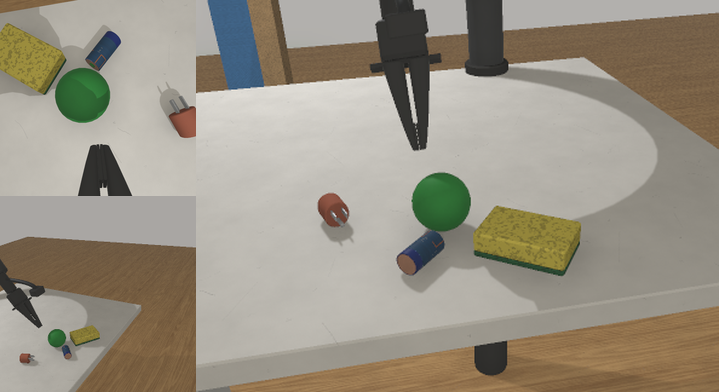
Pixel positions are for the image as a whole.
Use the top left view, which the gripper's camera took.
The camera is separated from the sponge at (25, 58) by 19 centimetres.
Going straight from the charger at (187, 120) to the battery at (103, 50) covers 13 centimetres.
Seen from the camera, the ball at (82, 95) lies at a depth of 15 centimetres.
